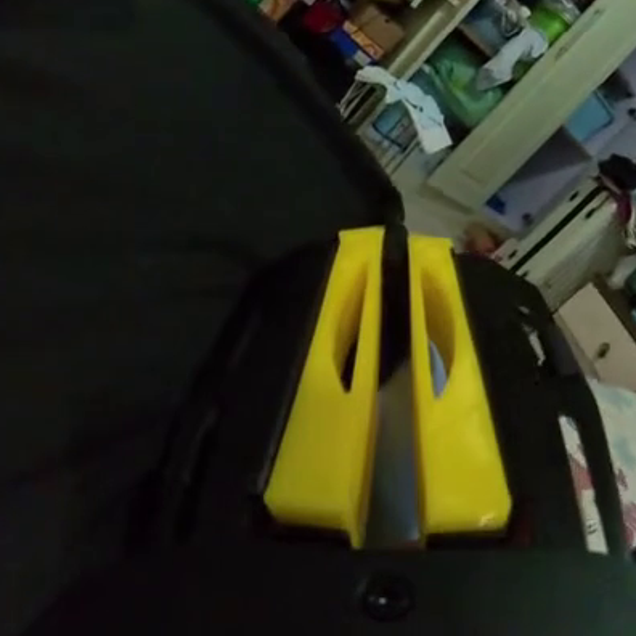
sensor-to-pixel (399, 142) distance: 2.85m
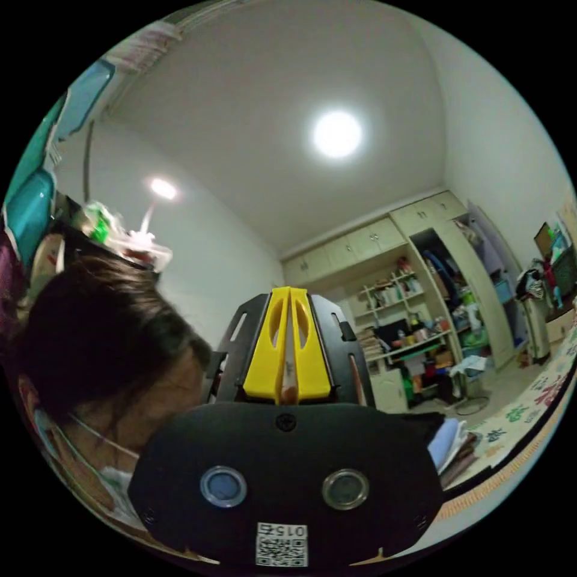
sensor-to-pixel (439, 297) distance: 2.26m
